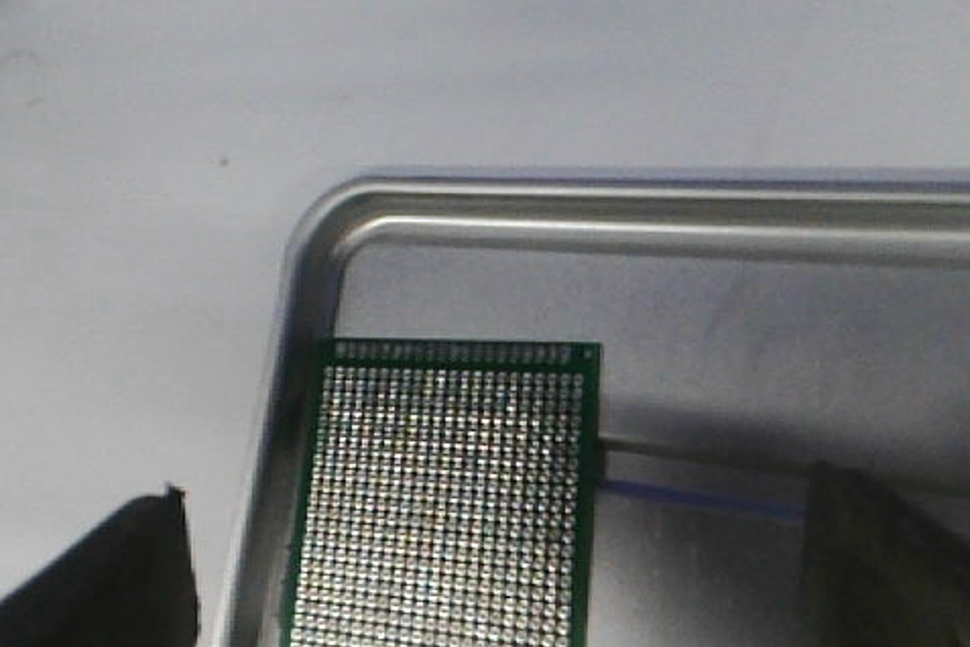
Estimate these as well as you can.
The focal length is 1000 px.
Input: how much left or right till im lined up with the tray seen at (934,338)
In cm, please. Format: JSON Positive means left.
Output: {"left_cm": -7.2}
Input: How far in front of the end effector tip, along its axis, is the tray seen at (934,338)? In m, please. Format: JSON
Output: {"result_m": 0.055}
